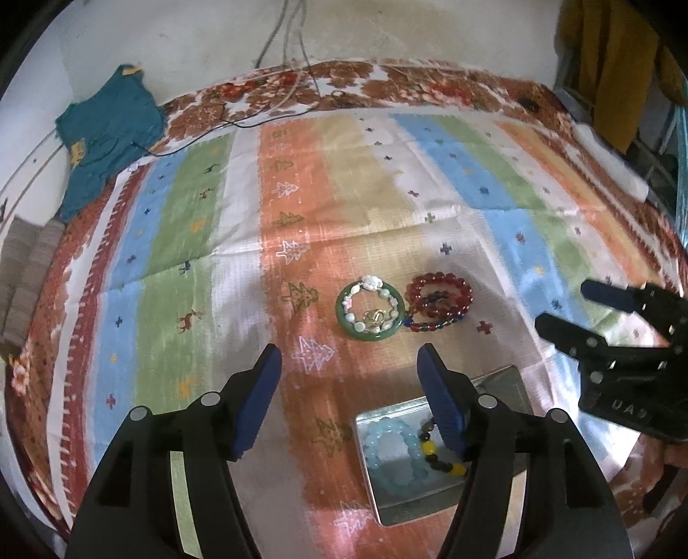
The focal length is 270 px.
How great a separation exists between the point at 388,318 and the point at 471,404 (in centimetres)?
20.3

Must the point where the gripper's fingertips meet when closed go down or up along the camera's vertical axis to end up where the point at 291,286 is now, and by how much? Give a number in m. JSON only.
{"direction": "up", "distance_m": 0.032}

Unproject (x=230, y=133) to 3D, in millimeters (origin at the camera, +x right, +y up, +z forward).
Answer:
(-276, 351, 503)

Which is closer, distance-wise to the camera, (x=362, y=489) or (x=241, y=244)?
(x=362, y=489)

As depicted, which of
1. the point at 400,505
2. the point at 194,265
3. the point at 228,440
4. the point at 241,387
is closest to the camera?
the point at 228,440

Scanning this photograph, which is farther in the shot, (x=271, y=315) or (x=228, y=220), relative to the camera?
(x=228, y=220)

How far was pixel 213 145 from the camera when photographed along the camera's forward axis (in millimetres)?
481

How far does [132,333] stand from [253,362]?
0.187m

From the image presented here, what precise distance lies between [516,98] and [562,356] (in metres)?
1.003

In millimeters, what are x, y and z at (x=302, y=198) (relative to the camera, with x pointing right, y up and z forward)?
(-70, 128, 378)

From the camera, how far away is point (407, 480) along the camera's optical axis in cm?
18.4

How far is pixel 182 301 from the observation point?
0.278m

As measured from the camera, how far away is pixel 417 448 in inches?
7.95

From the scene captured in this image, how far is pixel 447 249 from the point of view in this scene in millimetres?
325

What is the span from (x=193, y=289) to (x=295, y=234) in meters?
0.150

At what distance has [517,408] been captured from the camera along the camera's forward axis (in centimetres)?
17.3

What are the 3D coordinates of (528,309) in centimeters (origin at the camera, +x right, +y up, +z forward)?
(22.8, -3.3, 27.9)

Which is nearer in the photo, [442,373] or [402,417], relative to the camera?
[442,373]

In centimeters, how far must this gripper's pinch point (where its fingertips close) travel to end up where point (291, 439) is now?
13.4

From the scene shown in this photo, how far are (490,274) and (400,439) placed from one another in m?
0.224

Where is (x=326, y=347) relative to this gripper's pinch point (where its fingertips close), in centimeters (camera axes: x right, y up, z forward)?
(-2.2, -2.9, 12.7)

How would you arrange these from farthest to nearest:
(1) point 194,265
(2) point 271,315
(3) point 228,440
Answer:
(1) point 194,265 > (2) point 271,315 > (3) point 228,440

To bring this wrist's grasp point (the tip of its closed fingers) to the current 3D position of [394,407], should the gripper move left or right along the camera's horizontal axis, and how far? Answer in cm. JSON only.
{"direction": "right", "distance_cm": 3.2}

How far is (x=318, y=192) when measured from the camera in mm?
384

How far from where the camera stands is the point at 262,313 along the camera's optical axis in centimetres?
27.4

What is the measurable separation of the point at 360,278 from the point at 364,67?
0.799 m

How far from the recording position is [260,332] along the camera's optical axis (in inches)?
10.28
